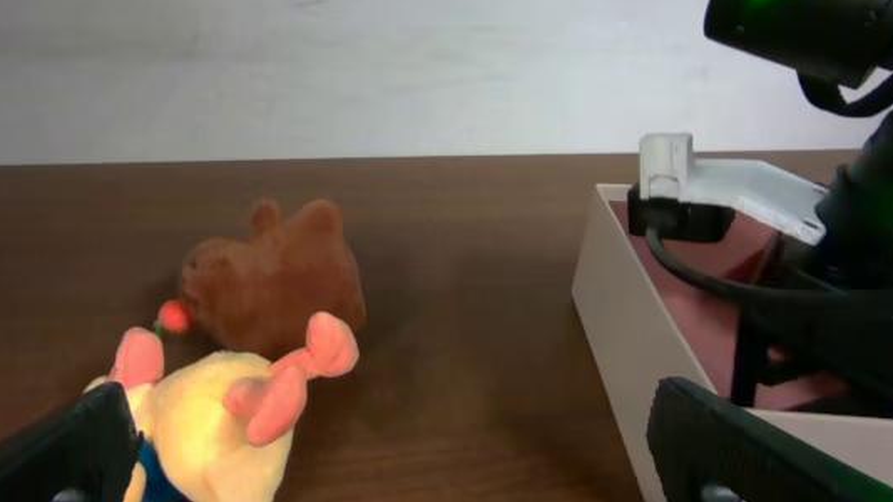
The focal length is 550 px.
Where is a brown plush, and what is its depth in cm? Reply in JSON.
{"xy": [265, 281], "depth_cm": 32.3}
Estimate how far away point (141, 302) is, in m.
0.394
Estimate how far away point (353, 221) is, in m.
0.500
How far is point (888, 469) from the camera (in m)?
0.190
